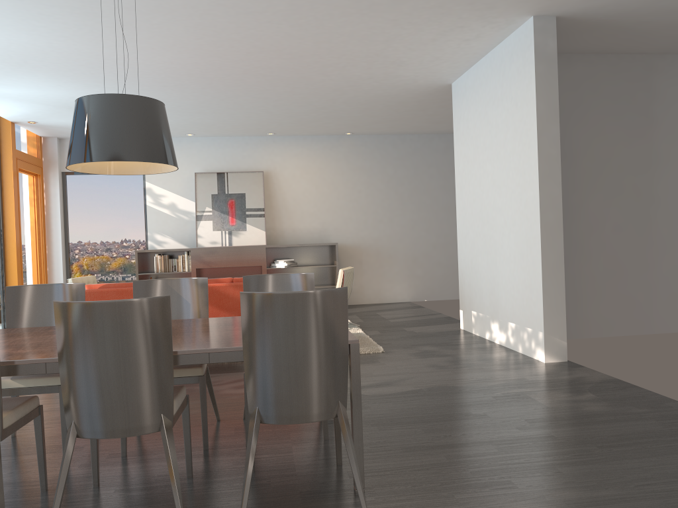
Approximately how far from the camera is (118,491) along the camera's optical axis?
9.32 feet

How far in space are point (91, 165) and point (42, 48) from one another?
317 cm

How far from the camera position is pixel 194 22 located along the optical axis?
5.15 metres

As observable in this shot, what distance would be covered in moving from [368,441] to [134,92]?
571 cm

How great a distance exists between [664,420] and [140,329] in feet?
10.3

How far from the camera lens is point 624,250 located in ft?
21.5

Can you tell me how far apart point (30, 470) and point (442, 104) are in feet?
23.5

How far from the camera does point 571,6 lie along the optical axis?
202 inches

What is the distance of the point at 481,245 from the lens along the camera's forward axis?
675 cm

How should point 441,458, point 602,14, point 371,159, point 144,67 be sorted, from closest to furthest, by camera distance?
1. point 441,458
2. point 602,14
3. point 144,67
4. point 371,159

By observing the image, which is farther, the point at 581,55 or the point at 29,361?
the point at 581,55

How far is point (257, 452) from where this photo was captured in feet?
10.8

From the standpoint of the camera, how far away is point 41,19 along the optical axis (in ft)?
16.3

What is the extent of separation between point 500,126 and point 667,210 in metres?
2.25

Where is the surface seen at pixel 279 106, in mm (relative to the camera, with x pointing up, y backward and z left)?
(2042, -8393, 857)

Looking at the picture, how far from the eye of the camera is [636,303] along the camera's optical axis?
6583 millimetres

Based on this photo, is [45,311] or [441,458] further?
[45,311]

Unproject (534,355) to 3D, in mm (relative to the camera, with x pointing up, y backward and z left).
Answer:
(-1005, -5529, -1842)

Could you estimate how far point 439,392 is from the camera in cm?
444

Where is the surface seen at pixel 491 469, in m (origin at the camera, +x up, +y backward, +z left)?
(-1.10, -2.94, -0.76)

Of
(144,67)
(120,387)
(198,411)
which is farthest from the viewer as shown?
(144,67)

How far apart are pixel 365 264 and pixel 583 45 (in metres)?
5.73

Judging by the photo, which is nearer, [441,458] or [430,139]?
[441,458]
